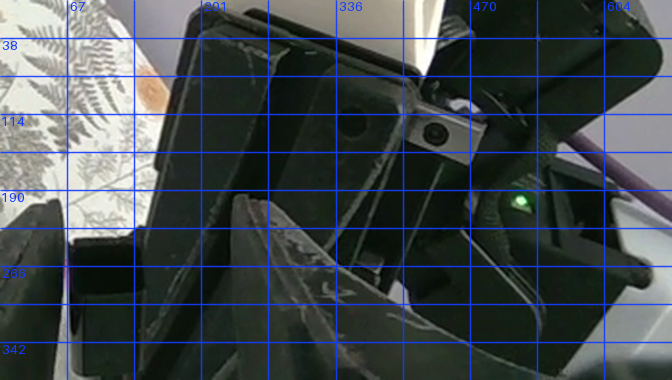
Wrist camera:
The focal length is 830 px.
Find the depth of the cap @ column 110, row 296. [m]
0.130 m

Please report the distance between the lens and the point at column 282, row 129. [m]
0.204 m

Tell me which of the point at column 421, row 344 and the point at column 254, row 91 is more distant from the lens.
the point at column 254, row 91

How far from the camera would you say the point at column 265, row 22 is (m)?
0.215 m

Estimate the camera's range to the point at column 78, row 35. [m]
0.550 m

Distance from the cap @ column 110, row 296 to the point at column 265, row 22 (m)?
0.106 m

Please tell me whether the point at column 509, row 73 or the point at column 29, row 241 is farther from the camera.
the point at column 509, row 73

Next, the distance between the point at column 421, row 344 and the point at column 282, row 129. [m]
0.125 m

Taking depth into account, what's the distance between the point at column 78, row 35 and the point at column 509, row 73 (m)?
0.368 m

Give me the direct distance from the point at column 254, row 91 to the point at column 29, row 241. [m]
0.096 m

